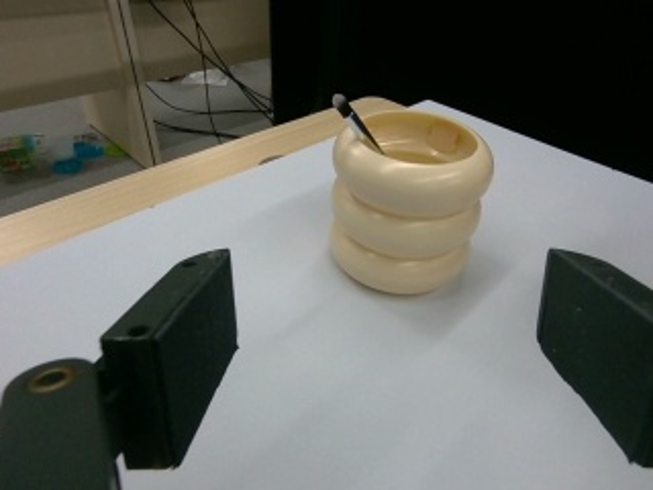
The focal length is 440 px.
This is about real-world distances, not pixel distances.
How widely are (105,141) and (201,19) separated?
27.43 inches

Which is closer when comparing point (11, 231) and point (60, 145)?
point (11, 231)

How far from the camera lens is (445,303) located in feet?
0.986

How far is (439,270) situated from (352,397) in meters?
0.102

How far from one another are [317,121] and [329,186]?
200 millimetres

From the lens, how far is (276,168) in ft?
1.439

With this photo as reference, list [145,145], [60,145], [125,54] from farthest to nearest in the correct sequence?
[60,145], [145,145], [125,54]

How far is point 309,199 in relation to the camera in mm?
397

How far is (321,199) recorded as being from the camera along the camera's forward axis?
1.304 ft

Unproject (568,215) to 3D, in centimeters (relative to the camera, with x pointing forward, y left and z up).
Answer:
(39.4, -22.3, 2.7)

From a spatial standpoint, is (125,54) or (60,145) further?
(60,145)

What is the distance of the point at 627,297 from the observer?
0.073 m

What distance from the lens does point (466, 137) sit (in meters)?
0.290

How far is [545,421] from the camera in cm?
23.2

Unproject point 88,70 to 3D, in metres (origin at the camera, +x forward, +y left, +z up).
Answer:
(1.440, 0.749, 0.552)

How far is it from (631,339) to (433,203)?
7.28 inches

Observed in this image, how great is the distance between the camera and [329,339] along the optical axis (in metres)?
0.273

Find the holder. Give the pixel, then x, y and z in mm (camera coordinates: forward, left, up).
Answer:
(409, 201), at (251, -47, 25)
